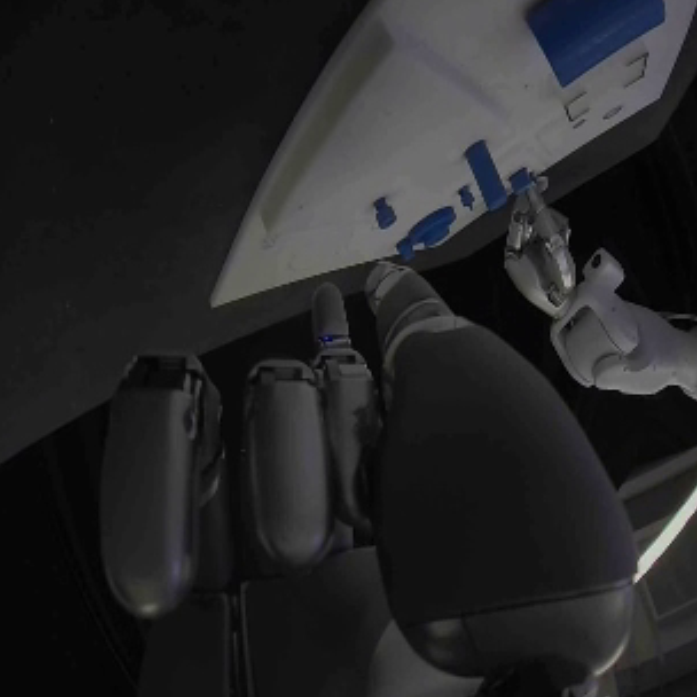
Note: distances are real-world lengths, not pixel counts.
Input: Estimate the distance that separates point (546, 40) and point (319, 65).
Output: Best guess: 10.1 centimeters.
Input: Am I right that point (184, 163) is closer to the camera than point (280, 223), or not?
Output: yes
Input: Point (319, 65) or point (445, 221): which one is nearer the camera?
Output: It's point (319, 65).
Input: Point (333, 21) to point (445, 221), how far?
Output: Just about 27.1 centimeters.
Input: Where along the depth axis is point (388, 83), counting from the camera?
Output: The depth is 10.4 centimeters.
